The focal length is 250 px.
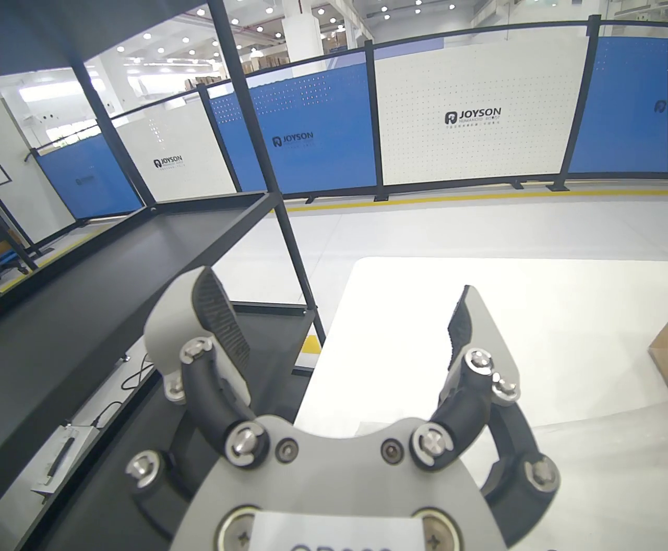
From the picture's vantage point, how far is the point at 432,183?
2219mm

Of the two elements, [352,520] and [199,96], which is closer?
[352,520]

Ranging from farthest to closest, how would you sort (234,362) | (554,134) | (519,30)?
(554,134) → (519,30) → (234,362)

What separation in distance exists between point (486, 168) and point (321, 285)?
174.5 centimetres

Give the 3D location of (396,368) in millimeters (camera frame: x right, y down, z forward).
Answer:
(72, 119, 319)

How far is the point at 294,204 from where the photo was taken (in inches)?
104.43

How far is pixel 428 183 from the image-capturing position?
7.303 ft

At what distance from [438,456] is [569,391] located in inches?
12.53

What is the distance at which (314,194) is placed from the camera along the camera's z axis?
97.90 inches

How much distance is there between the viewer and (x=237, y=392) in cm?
8.2

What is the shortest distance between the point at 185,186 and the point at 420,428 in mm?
3240

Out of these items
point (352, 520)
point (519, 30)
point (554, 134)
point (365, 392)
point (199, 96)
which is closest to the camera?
point (352, 520)

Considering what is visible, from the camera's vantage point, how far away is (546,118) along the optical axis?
69.05 inches

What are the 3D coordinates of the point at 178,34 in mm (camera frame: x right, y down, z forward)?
(-2208, -3276, 3089)

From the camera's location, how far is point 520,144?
74.94 inches

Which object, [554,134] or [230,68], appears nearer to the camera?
[230,68]

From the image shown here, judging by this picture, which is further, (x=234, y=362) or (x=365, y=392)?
(x=365, y=392)

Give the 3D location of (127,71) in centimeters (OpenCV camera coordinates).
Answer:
(-288.1, -276.0, 306.8)

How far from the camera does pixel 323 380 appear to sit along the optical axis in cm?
32.1

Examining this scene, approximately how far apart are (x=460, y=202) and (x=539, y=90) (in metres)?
0.942

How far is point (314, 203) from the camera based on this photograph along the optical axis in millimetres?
2594

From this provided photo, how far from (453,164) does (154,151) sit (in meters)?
2.894

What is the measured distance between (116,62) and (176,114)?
6.854 ft
